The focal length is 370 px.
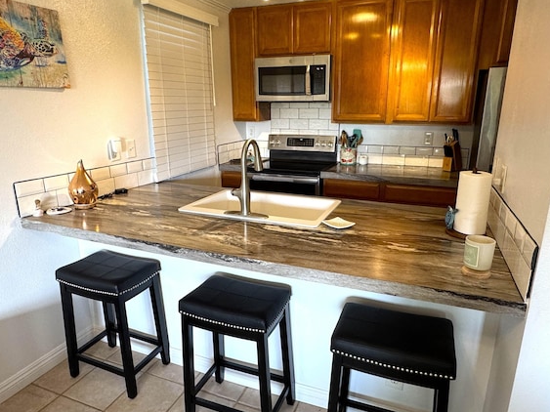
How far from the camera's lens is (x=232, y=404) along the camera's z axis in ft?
6.12

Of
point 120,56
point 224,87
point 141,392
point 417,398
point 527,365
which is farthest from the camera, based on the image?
point 224,87

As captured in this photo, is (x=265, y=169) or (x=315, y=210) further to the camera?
(x=265, y=169)

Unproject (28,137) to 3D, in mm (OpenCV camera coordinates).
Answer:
(-1238, -347, 1909)

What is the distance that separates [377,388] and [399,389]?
98 mm

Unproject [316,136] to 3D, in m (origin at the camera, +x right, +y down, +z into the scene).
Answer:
(0.41, -0.70, 3.66)

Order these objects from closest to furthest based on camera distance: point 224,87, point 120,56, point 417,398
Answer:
point 417,398, point 120,56, point 224,87

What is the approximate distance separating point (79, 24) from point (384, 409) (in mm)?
2487

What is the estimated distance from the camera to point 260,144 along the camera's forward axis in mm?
3948

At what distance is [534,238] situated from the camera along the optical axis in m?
1.02

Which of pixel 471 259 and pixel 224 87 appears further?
pixel 224 87

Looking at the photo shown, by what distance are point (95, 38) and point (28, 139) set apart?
0.72 m

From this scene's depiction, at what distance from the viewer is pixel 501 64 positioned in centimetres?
248

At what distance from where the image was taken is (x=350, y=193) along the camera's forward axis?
3100 mm

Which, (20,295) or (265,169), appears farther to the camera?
(265,169)

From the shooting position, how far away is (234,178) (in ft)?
11.4

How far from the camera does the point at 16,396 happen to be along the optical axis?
6.44ft

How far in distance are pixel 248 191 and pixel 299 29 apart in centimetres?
203

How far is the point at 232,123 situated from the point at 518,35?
8.60 feet

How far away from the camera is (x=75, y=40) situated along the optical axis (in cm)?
208

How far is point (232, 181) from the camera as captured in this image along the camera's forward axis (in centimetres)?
350

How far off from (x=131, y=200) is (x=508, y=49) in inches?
102

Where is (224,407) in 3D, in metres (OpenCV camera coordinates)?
(-0.22, 0.89, 1.62)
